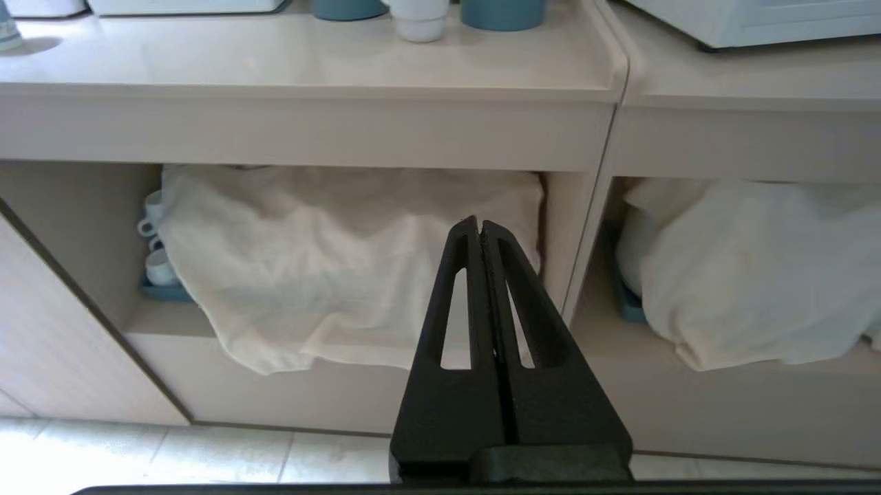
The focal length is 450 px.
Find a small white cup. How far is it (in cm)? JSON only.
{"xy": [160, 270], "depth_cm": 85.7}
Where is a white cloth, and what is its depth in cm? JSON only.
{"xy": [304, 245], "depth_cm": 77.2}
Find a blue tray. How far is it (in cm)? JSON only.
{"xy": [628, 300], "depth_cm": 83.4}
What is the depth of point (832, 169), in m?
0.491
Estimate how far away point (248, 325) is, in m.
0.824
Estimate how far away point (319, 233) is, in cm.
76.0
